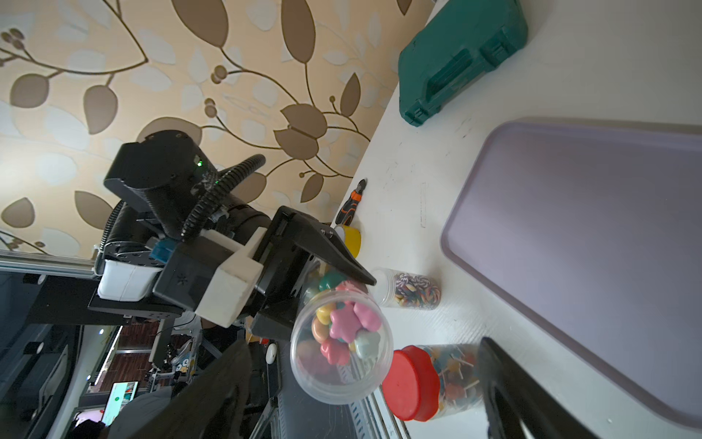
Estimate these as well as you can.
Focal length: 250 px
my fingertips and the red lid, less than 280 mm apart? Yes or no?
yes
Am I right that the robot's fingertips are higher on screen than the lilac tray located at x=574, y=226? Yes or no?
no
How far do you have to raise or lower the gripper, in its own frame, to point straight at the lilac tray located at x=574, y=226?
down 49 mm
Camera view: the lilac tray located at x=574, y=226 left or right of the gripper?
right
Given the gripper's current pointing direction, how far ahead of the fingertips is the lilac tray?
around 186 mm
